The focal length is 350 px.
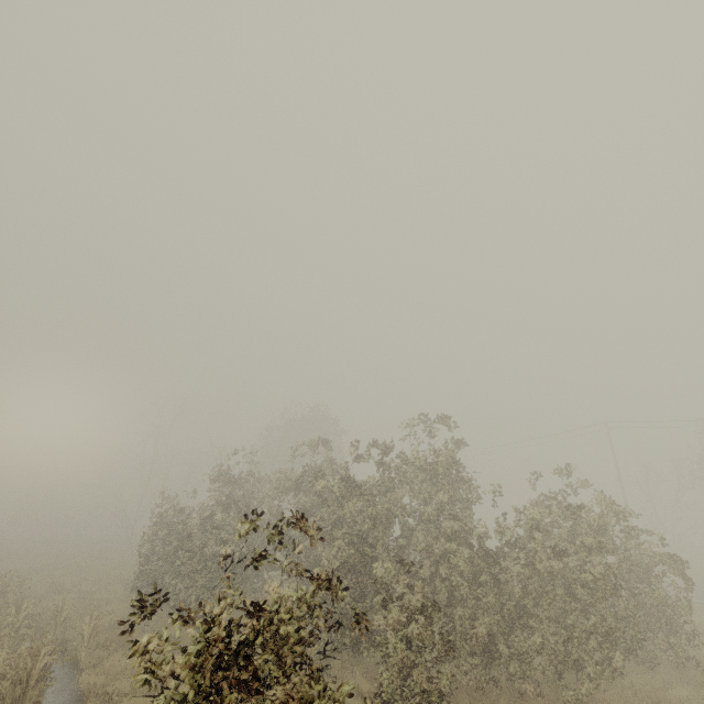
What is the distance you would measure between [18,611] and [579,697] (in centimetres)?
1679

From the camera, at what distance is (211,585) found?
13.1 metres

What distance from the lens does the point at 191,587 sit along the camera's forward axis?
13.9 meters

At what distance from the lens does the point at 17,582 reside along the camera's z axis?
47.3ft

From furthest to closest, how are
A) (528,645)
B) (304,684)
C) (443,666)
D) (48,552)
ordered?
(48,552) → (528,645) → (443,666) → (304,684)

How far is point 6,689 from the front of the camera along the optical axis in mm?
7270

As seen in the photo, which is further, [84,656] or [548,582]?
[84,656]

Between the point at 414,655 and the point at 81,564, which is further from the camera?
the point at 81,564

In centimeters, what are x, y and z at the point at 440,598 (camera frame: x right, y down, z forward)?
(244, 680, 970)

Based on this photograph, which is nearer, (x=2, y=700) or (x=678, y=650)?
(x=2, y=700)

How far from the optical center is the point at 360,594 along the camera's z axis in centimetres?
1045

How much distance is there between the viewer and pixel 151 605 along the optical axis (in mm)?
3486

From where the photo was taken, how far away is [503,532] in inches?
440

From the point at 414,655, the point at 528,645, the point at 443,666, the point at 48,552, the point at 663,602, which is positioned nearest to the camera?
the point at 414,655

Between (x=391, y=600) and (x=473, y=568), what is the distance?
11.2 ft

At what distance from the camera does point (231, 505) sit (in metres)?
15.3

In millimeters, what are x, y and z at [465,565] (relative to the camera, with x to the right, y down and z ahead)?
(3025, 5684, 9352)

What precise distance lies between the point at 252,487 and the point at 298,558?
586 cm

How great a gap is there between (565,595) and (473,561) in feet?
7.44

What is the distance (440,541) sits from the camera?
1027 centimetres
